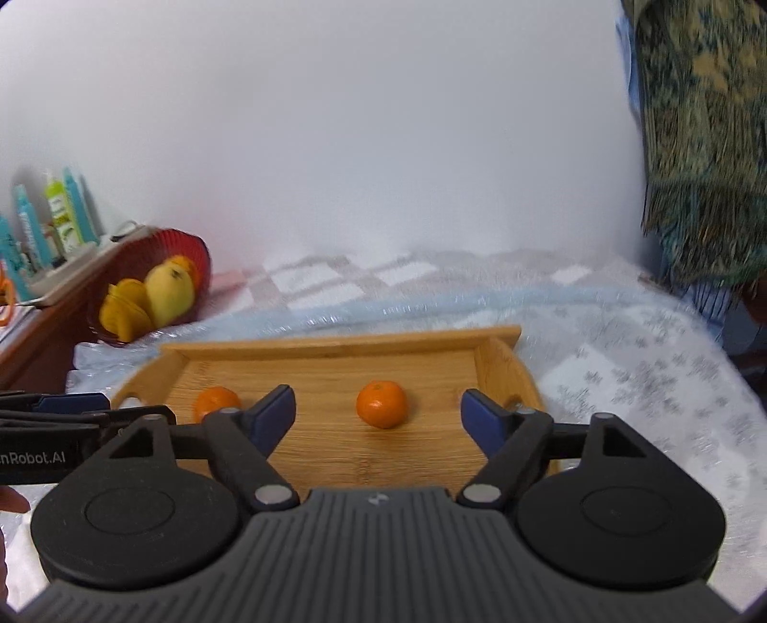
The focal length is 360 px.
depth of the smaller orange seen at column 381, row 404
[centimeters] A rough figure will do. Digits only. 24
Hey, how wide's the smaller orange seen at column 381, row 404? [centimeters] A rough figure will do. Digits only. 4
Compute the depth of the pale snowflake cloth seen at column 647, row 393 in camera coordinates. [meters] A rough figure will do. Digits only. 0.24
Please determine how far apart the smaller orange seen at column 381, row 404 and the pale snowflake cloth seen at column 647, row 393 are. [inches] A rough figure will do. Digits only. 9
